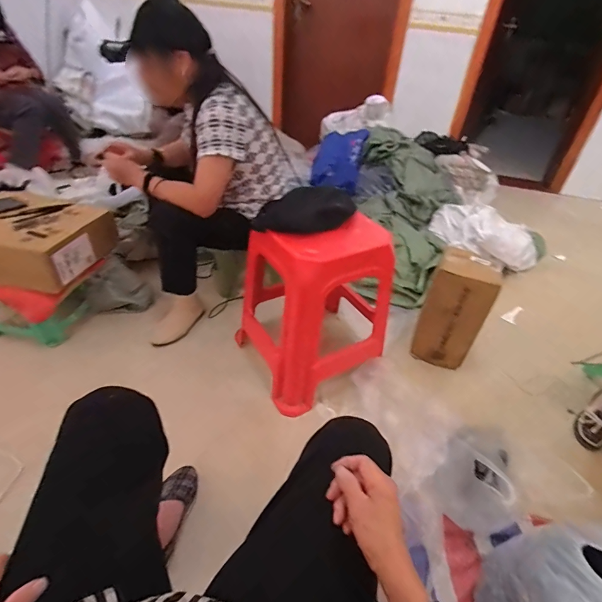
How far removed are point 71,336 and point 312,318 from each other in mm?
898

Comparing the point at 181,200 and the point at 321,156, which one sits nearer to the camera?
the point at 181,200

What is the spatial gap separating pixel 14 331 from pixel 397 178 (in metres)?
1.908

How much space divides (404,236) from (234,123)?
39.45 inches

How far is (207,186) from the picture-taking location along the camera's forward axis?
3.566 feet

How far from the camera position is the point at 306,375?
1004 mm

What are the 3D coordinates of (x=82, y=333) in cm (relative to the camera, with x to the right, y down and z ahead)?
(-75.4, 11.2, 127.2)

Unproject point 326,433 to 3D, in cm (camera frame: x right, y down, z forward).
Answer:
(3.9, 20.0, 53.8)

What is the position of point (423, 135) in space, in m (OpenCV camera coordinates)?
(0.844, -1.135, 2.451)

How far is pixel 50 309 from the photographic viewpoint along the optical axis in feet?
3.917

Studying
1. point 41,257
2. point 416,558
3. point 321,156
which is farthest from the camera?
point 321,156

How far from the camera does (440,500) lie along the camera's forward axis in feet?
2.623

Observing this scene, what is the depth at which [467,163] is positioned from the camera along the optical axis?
241.5cm

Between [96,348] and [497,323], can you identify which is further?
[497,323]

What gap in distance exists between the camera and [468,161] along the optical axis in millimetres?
2426

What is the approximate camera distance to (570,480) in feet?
2.653

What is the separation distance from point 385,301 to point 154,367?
79.4cm

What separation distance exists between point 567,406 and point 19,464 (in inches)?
63.55

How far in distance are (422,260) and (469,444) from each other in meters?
0.909

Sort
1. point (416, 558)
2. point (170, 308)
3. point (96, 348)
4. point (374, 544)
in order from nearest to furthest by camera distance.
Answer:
point (374, 544) < point (416, 558) < point (96, 348) < point (170, 308)

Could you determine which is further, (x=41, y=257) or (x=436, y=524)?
(x=41, y=257)

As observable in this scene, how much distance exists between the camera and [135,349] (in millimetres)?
1253

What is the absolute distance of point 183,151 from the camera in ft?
4.357
